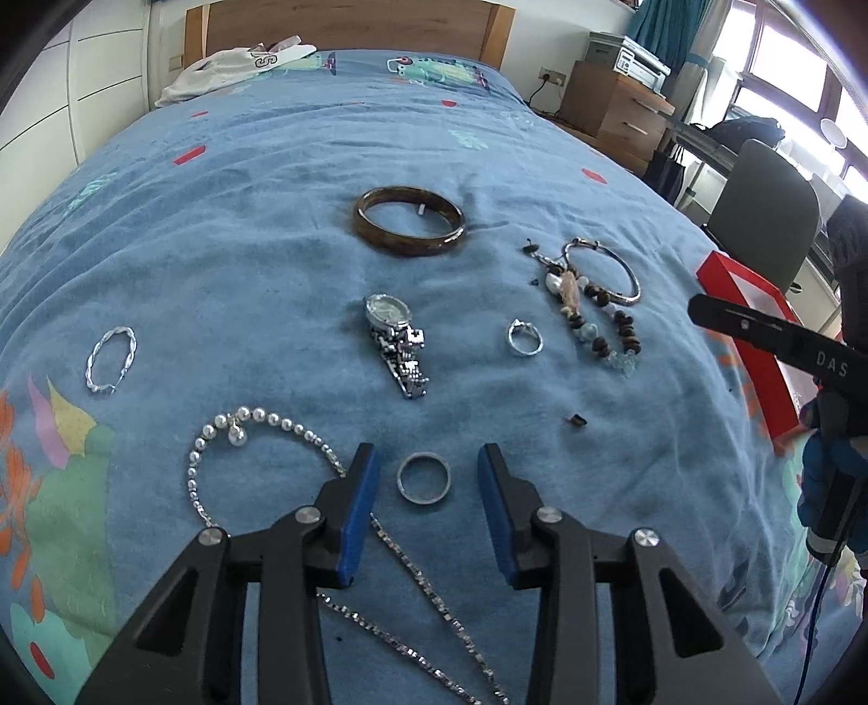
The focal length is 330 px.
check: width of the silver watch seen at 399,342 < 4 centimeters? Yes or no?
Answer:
Yes
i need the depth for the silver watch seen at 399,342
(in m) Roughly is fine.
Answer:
0.15 meters from the camera.
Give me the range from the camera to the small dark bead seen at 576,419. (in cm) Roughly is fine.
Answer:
About 14 centimeters.
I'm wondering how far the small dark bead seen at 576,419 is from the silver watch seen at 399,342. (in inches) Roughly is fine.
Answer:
roughly 3 inches
